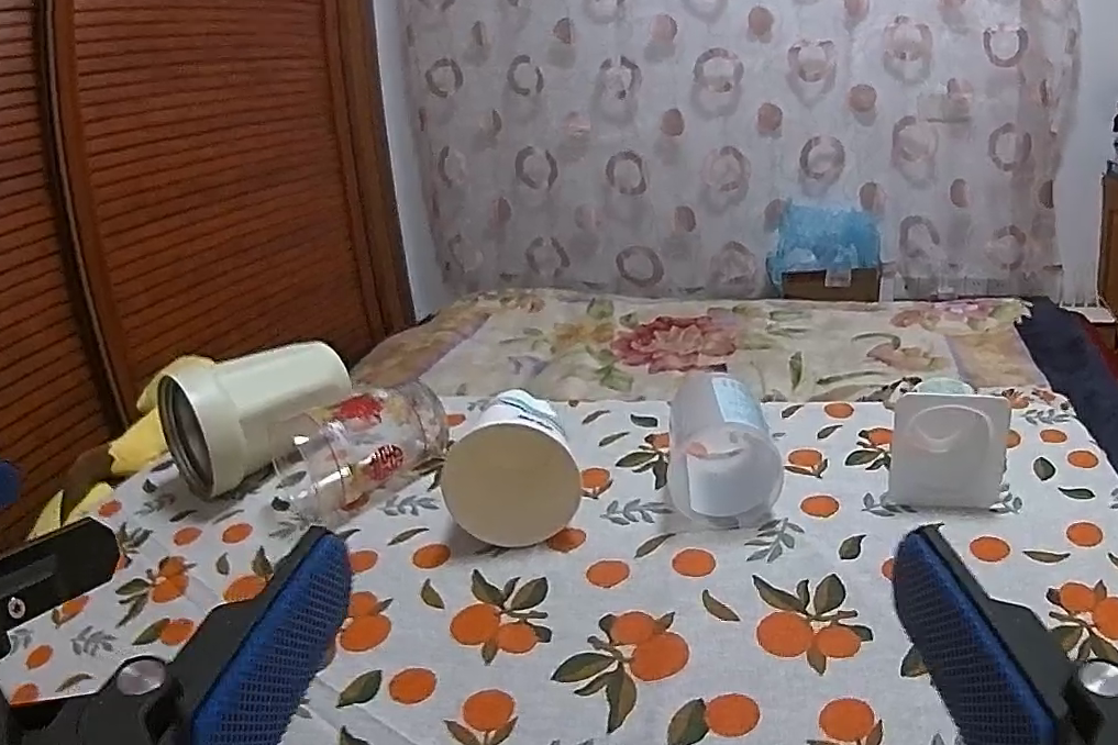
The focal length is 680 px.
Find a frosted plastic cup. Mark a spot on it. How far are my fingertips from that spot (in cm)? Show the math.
Where the fingertips would meet: pixel (628, 534), depth ≈ 12.9 cm
Frosted plastic cup: pixel (726, 467), depth ≈ 34.3 cm
Ahead = object depth − fingertip depth = 34.3 − 12.9 = 21.4 cm
Right of the fingertips ≈ 5.2 cm
Down from the fingertips ≈ 2.5 cm
Distance = √(ahead² + right² + down²) = √(21.4² + 5.2² + 2.5²) = 22.2 cm
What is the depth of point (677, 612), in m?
0.284
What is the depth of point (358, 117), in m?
1.425
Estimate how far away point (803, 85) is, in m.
2.009
